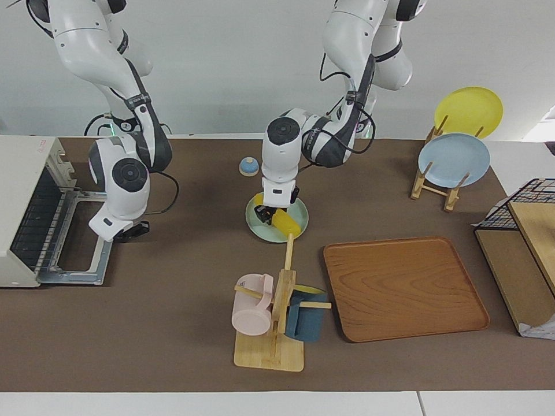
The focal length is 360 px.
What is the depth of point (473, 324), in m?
0.878
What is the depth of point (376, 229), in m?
1.033
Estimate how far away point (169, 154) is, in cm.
81.0
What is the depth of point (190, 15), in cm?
149.8
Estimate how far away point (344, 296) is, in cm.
90.7
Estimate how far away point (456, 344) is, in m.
0.853
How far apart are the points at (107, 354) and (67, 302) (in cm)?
17.7
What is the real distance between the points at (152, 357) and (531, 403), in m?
0.851
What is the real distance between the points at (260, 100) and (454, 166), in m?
1.063
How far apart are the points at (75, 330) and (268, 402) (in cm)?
48.4
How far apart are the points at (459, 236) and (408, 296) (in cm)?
27.6
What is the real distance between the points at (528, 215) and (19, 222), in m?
1.209
